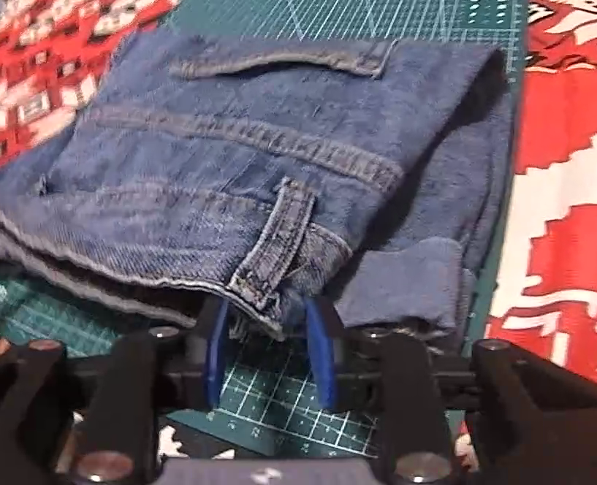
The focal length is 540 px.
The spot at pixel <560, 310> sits 18.5 centimetres from the camera.
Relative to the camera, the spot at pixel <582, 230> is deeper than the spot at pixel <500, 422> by 13.4 centimetres.
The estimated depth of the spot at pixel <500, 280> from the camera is 20.5 centimetres.
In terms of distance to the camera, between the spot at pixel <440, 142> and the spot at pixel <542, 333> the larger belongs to the spot at pixel <440, 142>.
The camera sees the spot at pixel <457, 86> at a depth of 22.4 centimetres.
